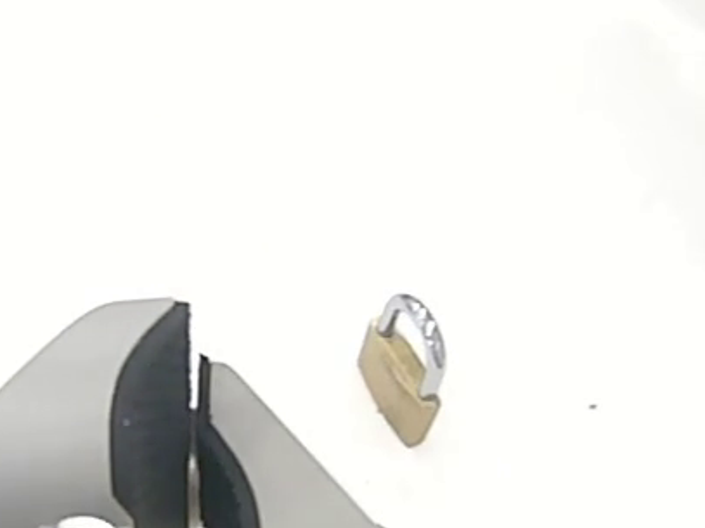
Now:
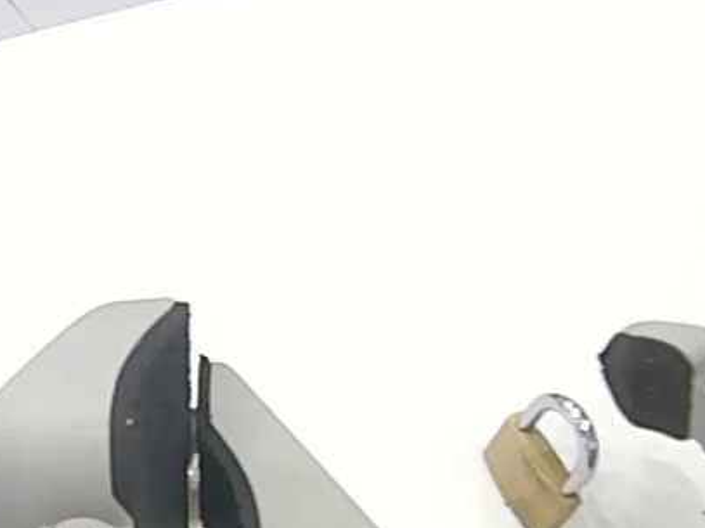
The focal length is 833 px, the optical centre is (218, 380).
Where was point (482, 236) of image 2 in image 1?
[372, 136]
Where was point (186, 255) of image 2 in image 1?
[64, 179]
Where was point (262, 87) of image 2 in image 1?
out of view
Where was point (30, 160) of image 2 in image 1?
out of view
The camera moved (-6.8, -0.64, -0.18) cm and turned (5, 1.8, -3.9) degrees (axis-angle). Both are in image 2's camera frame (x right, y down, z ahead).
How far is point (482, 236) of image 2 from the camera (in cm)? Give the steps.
Match in image 1: (372, 136)
Lens distortion: small
Without the rotation = (372, 136) rotated by (-5, -1.8, 3.9) degrees = (356, 224)
Shift in x = 356 - 482 = -126 px
Pixels from centre = 356 - 218 = 138 px
Depth = (focal length * move right - pixels from centre * move ahead) / shift = (833 * (-6.8) - 138 * (-0.18)) / (-126) = (-5664.4 - (-24.84)) / (-126) = -5639.56 / (-126) = 44.8 cm
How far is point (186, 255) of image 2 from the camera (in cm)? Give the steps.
Match in image 1: (64, 179)
Lens distortion: small
Without the rotation = (64, 179) rotated by (-5, -1.8, 3.9) degrees = (51, 243)
Shift in x = 51 - 186 = -135 px
Pixels from centre = 51 - 218 = -167 px
Depth = (focal length * move right - pixels from centre * move ahead) / shift = (833 * (-6.8) - (-167) * (-0.18)) / (-135) = (-5664.4 - 30.06) / (-135) = -5694.46 / (-135) = 42.2 cm
